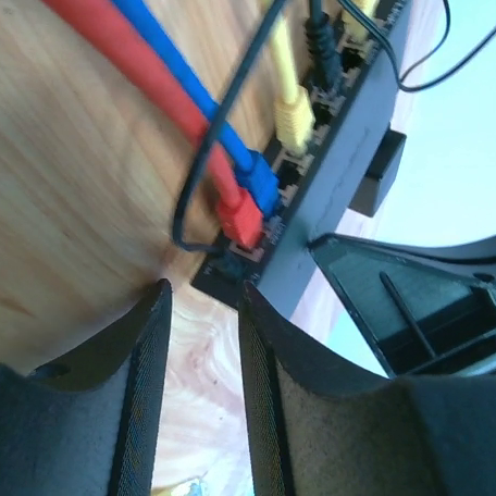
Query: Tell me the gap between the fingertips and the black plug at <319, 39>.
Result: approximately 10.0 cm
